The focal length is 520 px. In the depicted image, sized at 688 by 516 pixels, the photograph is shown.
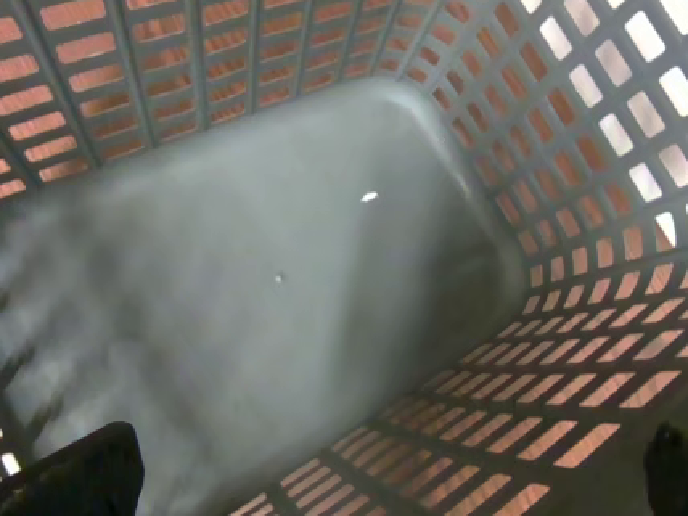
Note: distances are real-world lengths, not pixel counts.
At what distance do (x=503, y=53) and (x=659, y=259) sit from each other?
0.166 meters

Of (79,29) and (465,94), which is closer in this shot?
(79,29)

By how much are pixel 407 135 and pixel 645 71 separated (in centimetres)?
18.8

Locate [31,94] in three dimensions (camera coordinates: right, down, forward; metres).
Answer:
(-0.150, -0.079, 0.266)

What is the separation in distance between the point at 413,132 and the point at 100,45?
23.8 cm

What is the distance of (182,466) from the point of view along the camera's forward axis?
0.325 m

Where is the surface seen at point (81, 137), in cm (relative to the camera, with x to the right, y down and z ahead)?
(-15.0, -6.9, 31.4)

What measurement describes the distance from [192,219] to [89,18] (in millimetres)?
146

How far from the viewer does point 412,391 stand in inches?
14.39

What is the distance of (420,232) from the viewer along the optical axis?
1.322ft

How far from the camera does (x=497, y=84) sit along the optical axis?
1.175 feet

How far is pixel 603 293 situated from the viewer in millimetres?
321

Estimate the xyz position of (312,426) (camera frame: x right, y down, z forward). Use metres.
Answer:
(-0.020, 0.112, 0.346)

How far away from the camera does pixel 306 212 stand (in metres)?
0.386

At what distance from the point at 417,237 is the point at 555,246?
103 mm

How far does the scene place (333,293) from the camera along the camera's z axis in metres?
0.375

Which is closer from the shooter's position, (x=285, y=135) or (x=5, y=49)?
(x=5, y=49)

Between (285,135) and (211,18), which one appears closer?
(211,18)

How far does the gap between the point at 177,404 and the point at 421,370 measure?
0.541 feet

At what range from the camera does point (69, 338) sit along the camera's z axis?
33.1 centimetres

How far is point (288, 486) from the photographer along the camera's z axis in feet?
1.012
